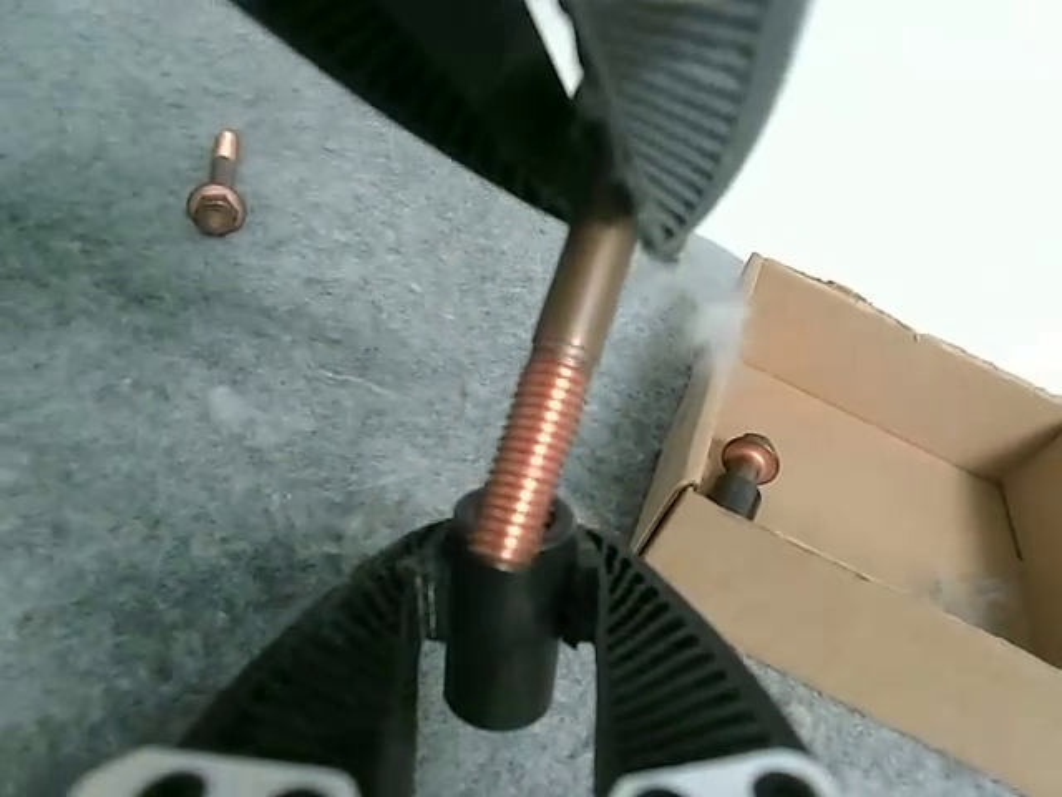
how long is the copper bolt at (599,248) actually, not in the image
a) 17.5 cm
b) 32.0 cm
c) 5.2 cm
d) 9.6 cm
c
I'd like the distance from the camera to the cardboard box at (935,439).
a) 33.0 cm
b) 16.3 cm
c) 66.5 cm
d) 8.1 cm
a
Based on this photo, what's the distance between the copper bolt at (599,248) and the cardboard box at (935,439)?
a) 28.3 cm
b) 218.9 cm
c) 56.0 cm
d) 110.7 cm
a
